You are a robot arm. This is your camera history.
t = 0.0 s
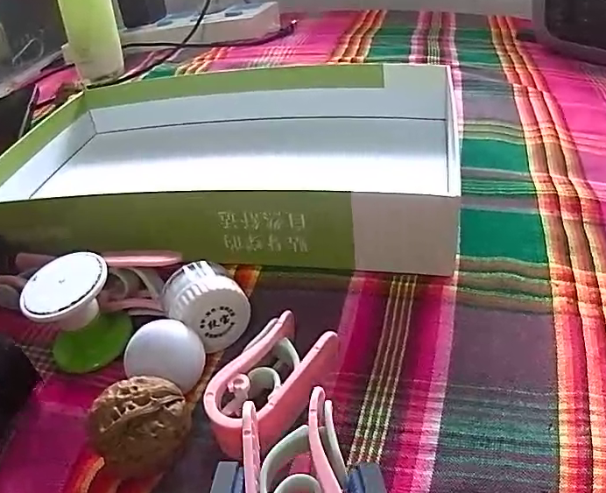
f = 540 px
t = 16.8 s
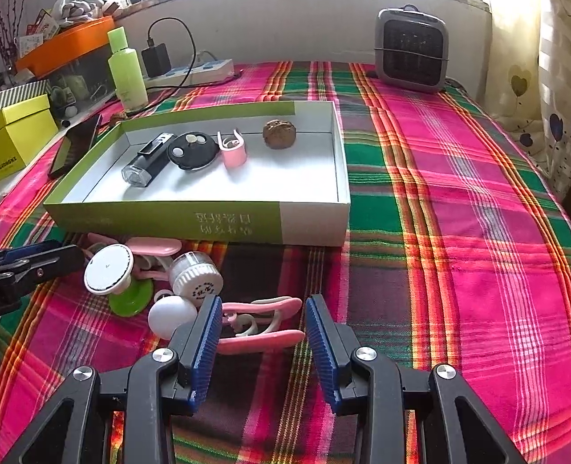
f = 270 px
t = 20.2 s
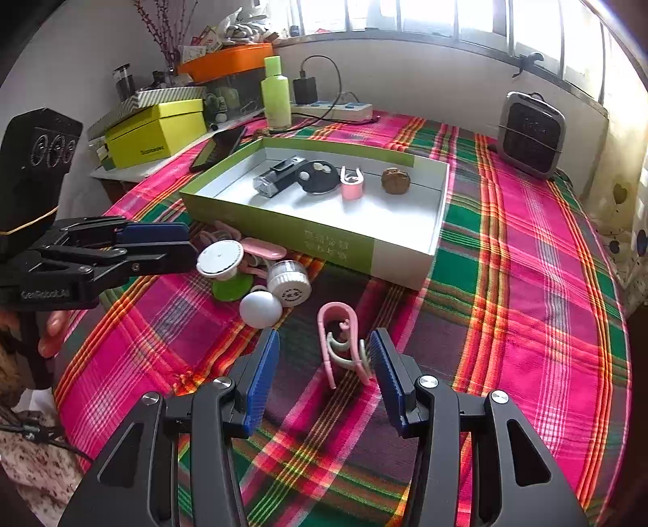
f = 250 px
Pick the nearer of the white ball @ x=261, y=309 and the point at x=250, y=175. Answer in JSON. {"result": "white ball @ x=261, y=309"}
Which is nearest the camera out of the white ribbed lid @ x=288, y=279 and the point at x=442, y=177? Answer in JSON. {"result": "white ribbed lid @ x=288, y=279"}
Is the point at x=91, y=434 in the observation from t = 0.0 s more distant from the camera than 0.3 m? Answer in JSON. {"result": false}
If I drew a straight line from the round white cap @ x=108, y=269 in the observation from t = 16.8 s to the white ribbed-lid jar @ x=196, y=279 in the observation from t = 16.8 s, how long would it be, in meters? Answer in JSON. {"result_m": 0.052}
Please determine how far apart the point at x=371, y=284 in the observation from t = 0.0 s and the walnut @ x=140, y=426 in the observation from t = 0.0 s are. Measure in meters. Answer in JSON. {"result_m": 0.100}
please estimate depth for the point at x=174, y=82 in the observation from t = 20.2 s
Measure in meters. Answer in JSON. {"result_m": 0.499}
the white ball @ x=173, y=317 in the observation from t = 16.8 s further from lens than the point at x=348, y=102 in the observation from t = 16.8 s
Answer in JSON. {"result": false}
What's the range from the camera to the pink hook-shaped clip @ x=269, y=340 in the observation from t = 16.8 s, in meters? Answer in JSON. {"result_m": 0.112}
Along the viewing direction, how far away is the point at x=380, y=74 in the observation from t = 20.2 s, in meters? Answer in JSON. {"result_m": 0.476}
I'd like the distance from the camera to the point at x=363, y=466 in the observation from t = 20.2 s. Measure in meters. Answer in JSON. {"result_m": 0.097}
